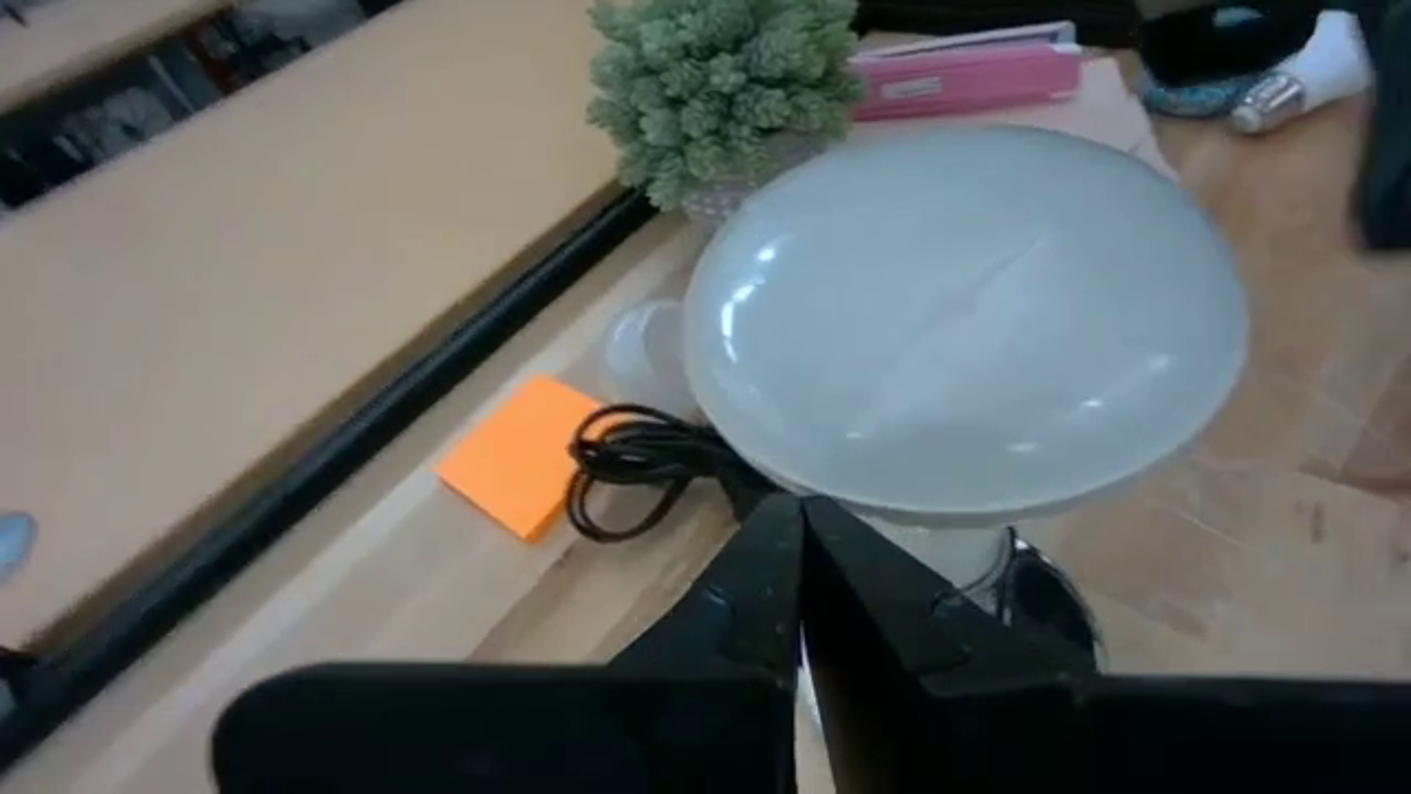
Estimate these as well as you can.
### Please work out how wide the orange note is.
Best guess: 75mm.

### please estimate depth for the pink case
The depth is 426mm.

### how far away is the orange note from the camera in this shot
344mm, roughly.

